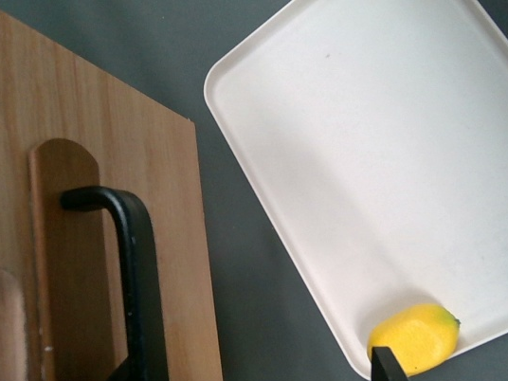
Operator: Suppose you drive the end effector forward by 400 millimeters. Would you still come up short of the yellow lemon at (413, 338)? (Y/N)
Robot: N.
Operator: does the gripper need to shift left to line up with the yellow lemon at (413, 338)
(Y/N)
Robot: N.
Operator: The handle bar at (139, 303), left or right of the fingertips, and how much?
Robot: Left 38 millimeters.
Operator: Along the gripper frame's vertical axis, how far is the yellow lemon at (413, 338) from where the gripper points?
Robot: Down 59 millimeters.
